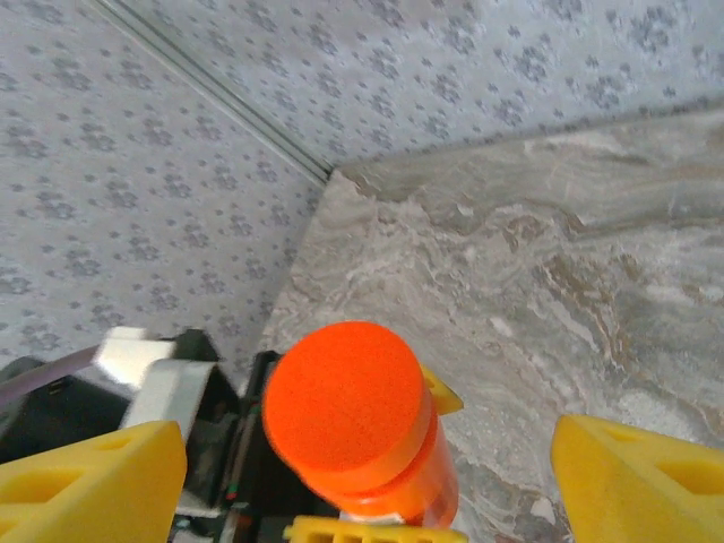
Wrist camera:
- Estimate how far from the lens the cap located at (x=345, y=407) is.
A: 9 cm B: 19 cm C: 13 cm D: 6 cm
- C
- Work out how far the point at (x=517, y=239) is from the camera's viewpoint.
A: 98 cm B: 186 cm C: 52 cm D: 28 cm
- C
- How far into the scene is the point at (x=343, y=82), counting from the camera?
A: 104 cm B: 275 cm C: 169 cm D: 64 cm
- D
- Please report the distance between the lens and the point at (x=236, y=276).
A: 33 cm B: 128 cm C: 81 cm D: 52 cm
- C
